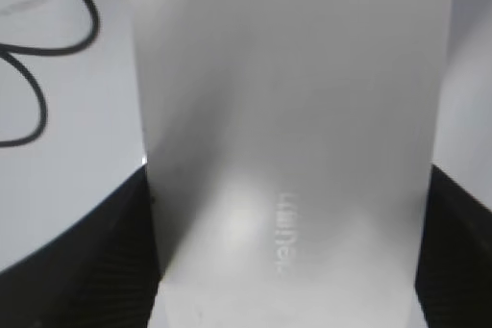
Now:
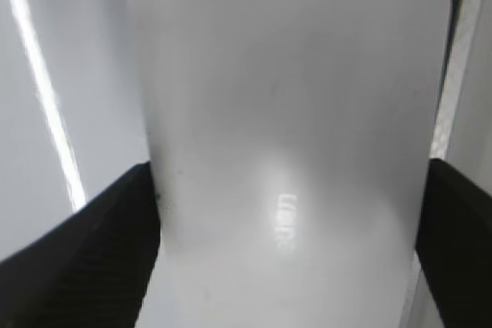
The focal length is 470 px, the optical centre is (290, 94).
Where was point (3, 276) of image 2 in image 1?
on the gripper
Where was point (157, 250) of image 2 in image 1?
on the gripper
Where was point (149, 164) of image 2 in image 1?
on the gripper
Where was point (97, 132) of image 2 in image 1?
out of view
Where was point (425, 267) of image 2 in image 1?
on the gripper
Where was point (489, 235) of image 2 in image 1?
on the gripper
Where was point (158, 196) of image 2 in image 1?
on the gripper
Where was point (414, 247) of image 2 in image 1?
on the gripper
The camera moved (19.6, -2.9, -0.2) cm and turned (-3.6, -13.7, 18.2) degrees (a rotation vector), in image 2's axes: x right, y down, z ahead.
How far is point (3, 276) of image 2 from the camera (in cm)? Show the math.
Same point in image 1: it moves with the camera, so can't triangulate
Estimated depth ~ 7.2 cm
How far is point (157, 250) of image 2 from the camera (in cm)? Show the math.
Same point in image 1: it moves with the camera, so can't triangulate
Estimated depth ~ 11.7 cm
